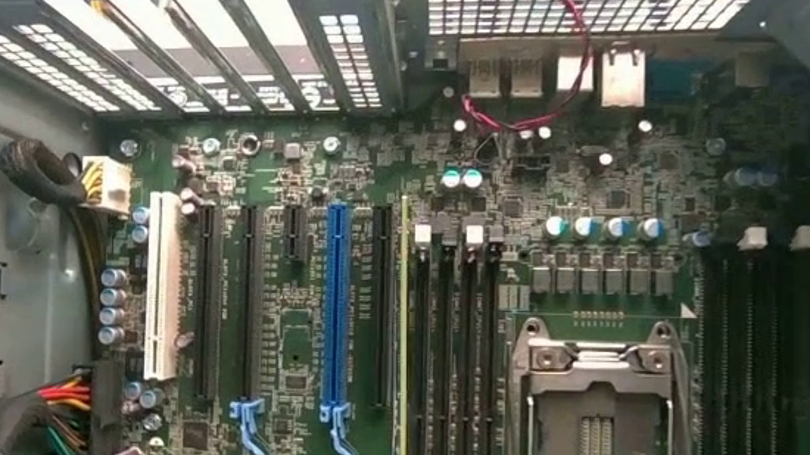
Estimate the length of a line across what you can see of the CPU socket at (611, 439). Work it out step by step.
Physical span ~ 6.6 cm
Endpoints: (519, 439), (672, 439)
Span in the image = 672 - 519 = 153 px
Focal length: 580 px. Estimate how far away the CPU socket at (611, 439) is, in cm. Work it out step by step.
Depth = focal length * physical span / span in the image = 580 * 6.6 / 153 = 25.0 cm
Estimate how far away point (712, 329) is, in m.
0.252
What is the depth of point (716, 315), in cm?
25.1
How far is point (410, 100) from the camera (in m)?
0.270
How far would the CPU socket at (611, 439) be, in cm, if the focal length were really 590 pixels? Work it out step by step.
Depth = focal length * physical span / span in the image = 590 * 6.6 / 153 = 25.5 cm
